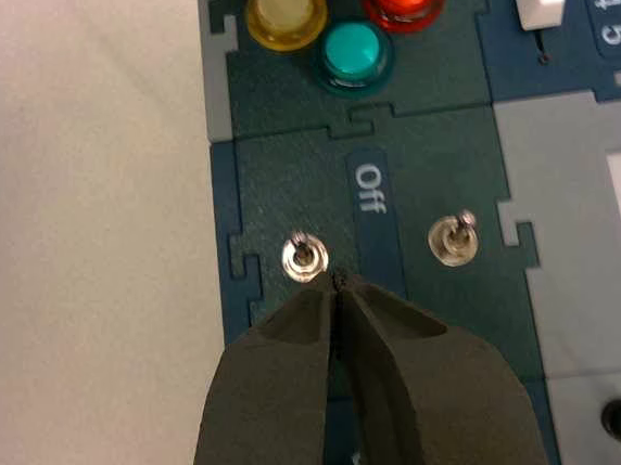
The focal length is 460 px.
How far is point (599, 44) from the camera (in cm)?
17.4
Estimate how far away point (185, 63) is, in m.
0.29
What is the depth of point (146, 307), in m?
0.26
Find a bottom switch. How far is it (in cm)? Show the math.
Pixel: (303, 257)
Edges: (281, 257), (329, 257)
Size in the image = 329 − 281 = 48 px
Actual size ≈ 1.8 cm
Depth = focal length × actual size ÷ size in the image = 460 × 1.8 ÷ 48 = 17.2 cm
